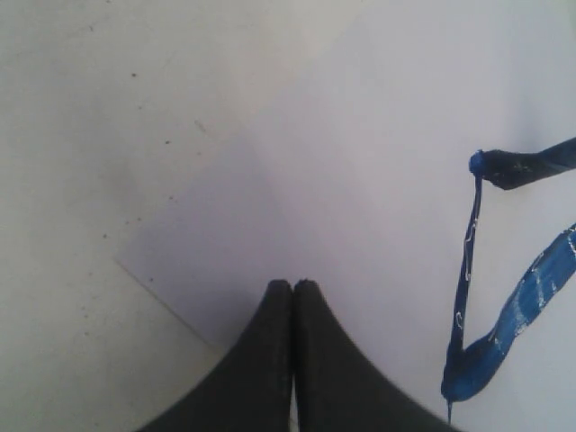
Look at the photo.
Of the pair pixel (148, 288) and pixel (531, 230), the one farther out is pixel (531, 230).
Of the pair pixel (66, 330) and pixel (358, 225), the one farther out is pixel (358, 225).
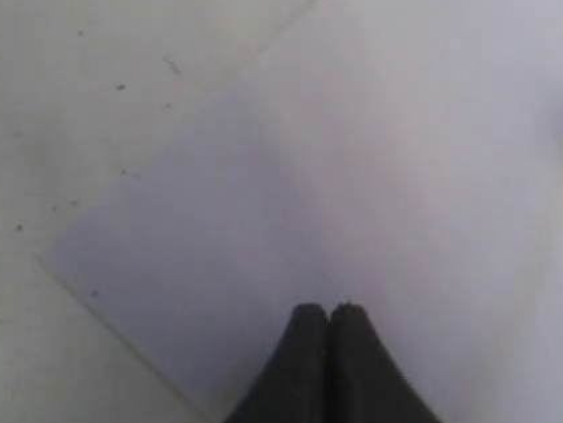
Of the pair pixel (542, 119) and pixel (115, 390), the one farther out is pixel (542, 119).
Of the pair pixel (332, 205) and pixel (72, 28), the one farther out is pixel (332, 205).
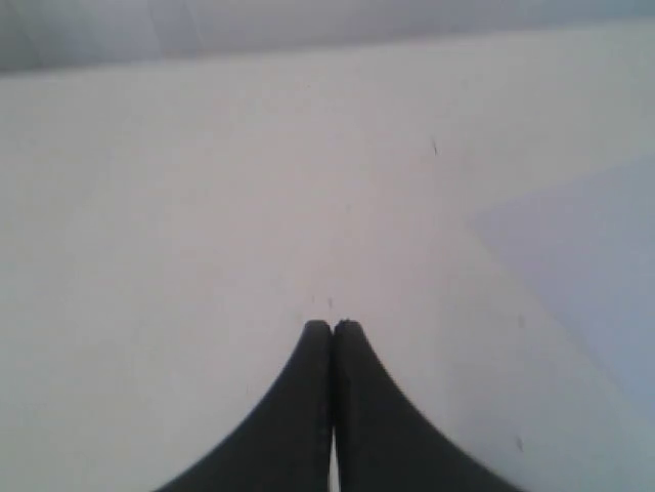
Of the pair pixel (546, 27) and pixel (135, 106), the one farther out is pixel (546, 27).
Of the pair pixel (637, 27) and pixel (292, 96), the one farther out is pixel (637, 27).
